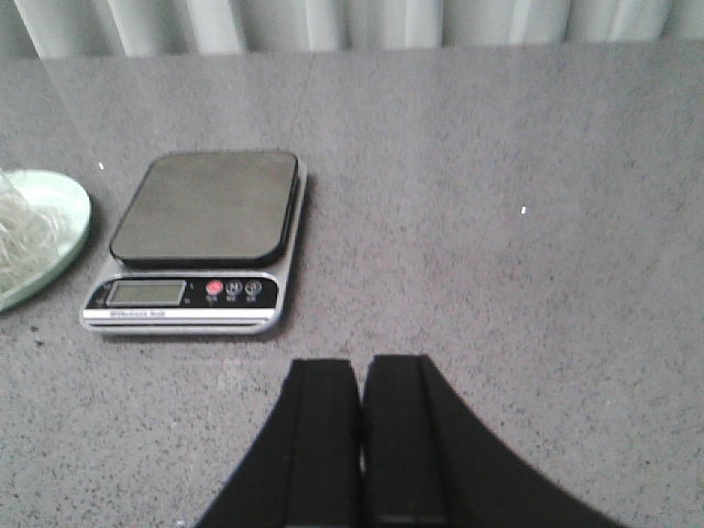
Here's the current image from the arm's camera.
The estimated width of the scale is 143 mm.
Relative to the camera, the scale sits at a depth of 420 mm.
